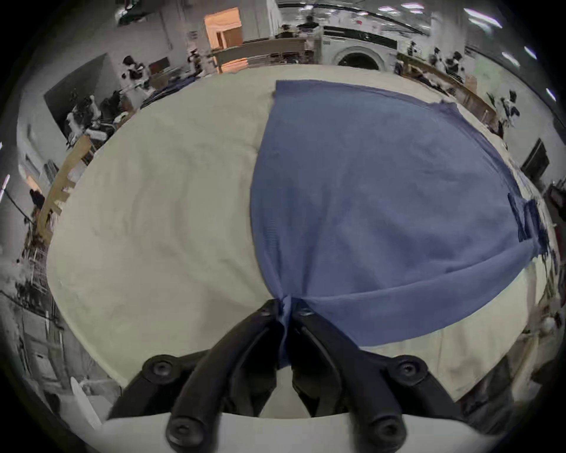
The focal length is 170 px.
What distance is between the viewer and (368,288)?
15.3 cm

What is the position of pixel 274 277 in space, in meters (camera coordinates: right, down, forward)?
(-0.009, 0.050, 0.161)

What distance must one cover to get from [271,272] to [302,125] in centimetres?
21.7

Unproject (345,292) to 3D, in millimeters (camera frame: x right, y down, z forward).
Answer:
(62, 65, 153)

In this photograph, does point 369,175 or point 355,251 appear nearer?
point 355,251

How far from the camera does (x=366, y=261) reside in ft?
0.530

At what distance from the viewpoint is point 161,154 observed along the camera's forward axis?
202mm

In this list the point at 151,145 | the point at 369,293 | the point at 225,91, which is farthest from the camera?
the point at 225,91

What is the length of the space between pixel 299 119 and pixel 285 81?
4.71 inches

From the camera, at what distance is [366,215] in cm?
17.9

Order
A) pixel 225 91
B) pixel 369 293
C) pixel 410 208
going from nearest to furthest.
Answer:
pixel 369 293
pixel 410 208
pixel 225 91

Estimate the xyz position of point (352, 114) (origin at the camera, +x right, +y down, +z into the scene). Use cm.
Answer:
(12.2, -19.9, 23.7)

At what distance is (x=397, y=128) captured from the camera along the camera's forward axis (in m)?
0.225

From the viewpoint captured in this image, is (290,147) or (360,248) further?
(290,147)

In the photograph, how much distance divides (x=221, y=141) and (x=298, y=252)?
170mm

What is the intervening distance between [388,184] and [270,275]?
18.8 centimetres

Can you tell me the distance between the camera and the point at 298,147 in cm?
21.1

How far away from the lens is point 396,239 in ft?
0.548

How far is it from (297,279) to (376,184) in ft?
0.504

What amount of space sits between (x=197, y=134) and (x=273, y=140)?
122 mm

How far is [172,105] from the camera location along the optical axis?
355 mm

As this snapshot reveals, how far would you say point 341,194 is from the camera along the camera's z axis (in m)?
0.189

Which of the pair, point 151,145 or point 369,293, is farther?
point 151,145
